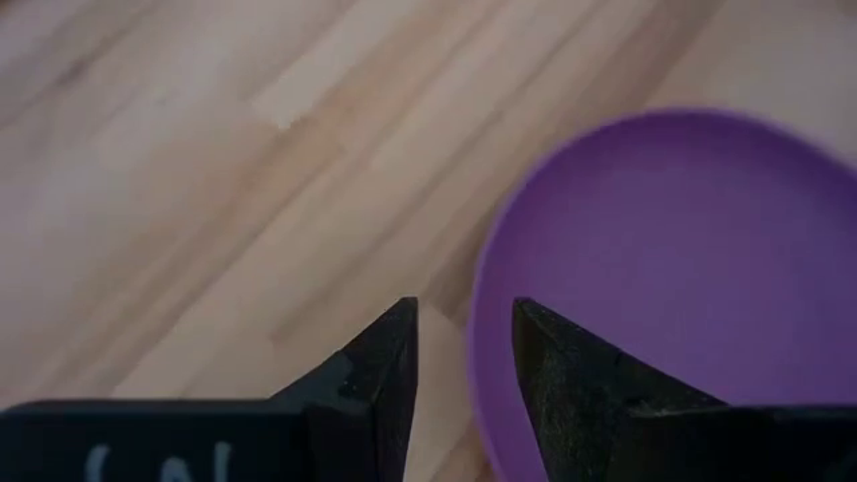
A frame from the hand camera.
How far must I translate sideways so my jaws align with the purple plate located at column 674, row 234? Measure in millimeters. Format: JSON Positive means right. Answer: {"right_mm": 96}
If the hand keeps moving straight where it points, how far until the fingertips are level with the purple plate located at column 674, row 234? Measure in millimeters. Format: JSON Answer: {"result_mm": 84}
